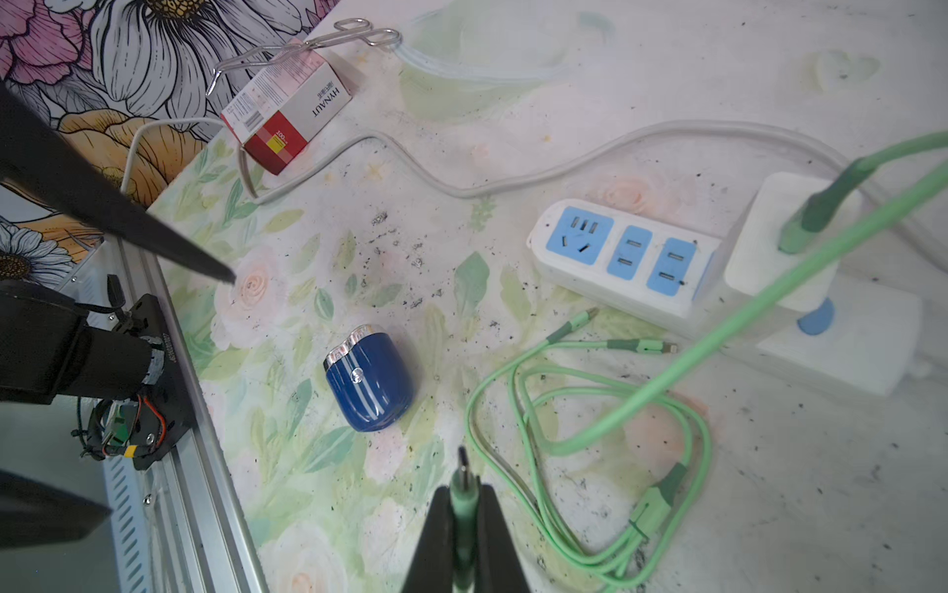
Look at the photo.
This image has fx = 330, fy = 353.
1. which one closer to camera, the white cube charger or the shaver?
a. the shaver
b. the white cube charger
b
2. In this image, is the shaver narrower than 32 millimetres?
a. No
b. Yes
a
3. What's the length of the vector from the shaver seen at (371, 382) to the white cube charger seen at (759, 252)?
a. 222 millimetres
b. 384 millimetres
a
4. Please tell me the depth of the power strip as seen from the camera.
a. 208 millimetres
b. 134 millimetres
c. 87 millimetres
a
